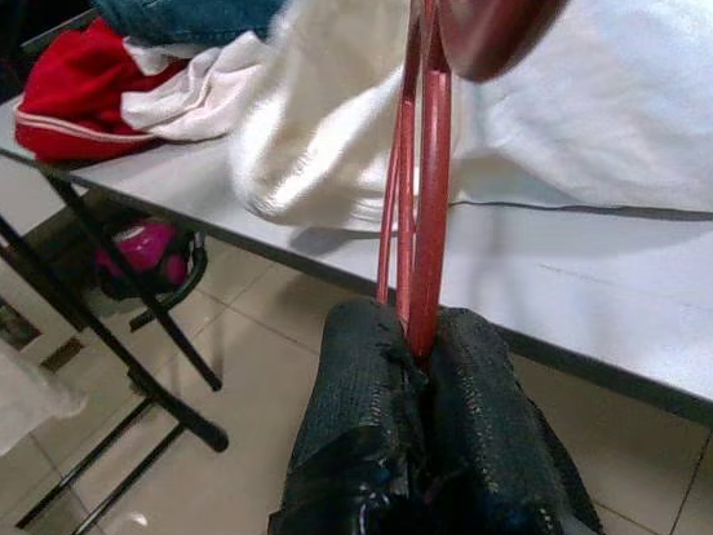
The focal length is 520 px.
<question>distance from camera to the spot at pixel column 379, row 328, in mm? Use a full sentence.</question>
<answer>Looking through the camera, the spot at pixel column 379, row 328 is about 77 mm away.</answer>
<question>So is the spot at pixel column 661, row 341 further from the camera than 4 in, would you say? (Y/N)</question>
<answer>Y.</answer>
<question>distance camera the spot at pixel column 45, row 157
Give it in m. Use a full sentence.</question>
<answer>The spot at pixel column 45, row 157 is at a depth of 0.533 m.</answer>
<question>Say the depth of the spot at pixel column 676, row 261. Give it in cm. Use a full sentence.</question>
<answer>The distance from the camera to the spot at pixel column 676, row 261 is 22.0 cm.</answer>
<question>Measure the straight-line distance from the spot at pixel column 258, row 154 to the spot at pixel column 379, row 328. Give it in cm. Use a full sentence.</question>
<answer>Taking depth into account, the spot at pixel column 258, row 154 and the spot at pixel column 379, row 328 are 18.4 cm apart.</answer>
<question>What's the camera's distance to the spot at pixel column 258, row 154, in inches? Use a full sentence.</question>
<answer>From the viewpoint of this photo, the spot at pixel column 258, row 154 is 9.6 in away.</answer>
